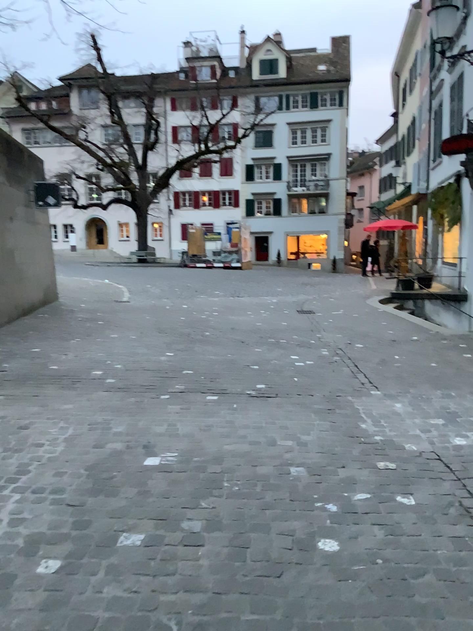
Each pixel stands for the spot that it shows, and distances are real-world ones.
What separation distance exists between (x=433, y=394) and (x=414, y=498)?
2.09m

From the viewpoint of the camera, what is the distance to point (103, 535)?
2.37 meters

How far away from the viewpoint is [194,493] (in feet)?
9.21

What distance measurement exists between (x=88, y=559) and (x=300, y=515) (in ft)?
3.37

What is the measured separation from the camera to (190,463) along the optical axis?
3189mm

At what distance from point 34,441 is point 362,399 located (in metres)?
2.70

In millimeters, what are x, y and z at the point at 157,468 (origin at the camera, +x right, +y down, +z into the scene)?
(-463, 950, 3105)

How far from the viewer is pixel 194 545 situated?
2.31m

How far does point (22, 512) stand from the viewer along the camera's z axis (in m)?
2.56

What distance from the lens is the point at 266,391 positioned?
4.78m

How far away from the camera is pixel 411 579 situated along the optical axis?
2109 mm

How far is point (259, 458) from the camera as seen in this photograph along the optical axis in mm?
3289

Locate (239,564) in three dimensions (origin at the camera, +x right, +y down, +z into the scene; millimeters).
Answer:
(15, 1070, 2184)

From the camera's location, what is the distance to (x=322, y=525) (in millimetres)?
2518

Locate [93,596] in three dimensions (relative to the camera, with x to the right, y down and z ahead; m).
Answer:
(-0.53, 1.08, 1.96)

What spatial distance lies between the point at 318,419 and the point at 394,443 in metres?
0.66
